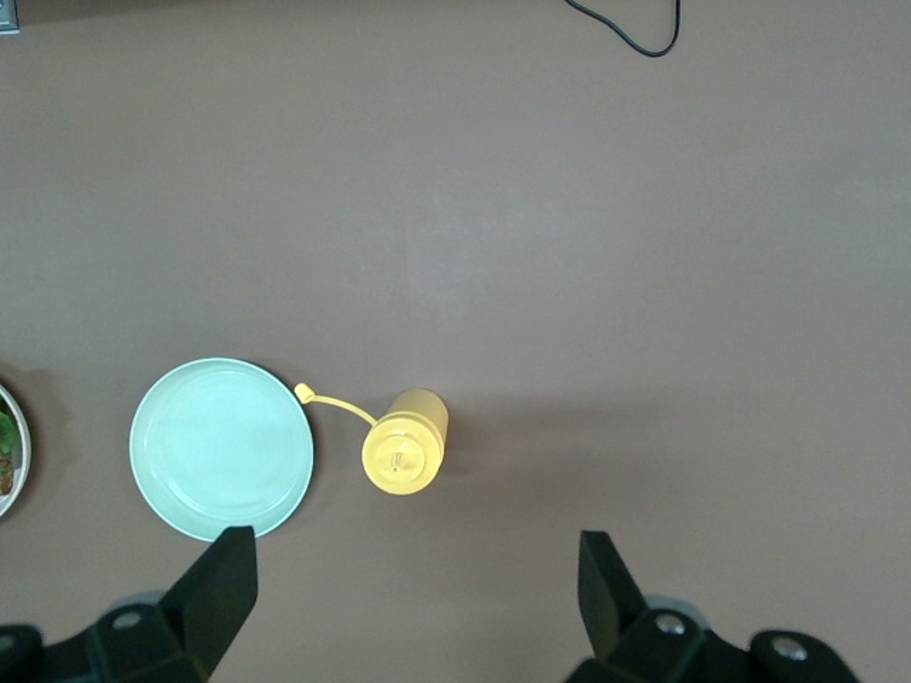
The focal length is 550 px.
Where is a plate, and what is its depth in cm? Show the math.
Location: (219, 434)
Edge pixels: (130, 449), (312, 449)
Span in the image = 312 - 130 = 182 px
Real span: about 19.6 cm
Depth = focal length * real span / span in the image = 550 * 19.6 / 182 = 59.2 cm
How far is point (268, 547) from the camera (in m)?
0.61
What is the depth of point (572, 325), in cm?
58.0
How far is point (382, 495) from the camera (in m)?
0.60
